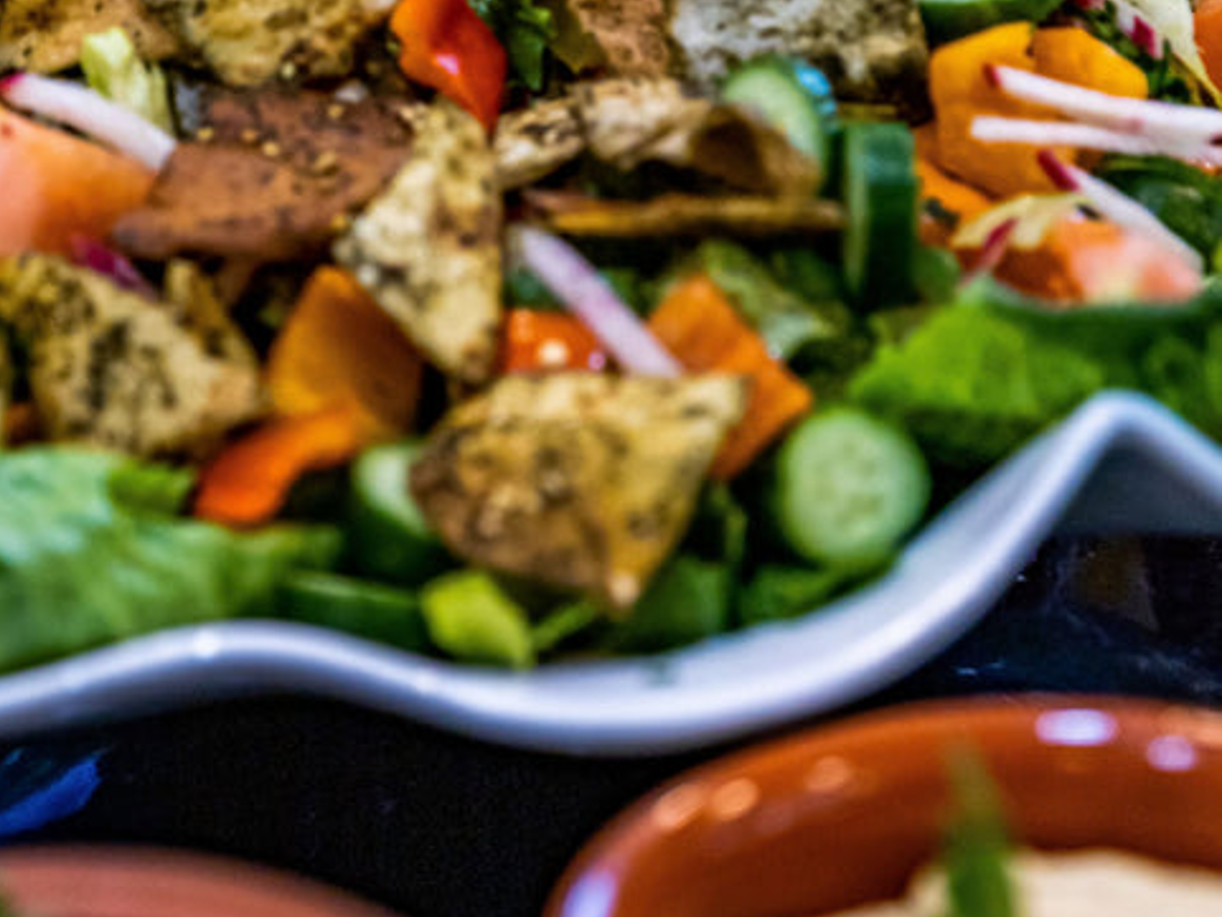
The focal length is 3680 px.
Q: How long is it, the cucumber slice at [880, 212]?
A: 1.4 inches
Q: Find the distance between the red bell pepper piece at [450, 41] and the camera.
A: 30.1 inches
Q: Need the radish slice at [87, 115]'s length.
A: 1.5 inches
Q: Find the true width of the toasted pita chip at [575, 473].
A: 1.6 inches
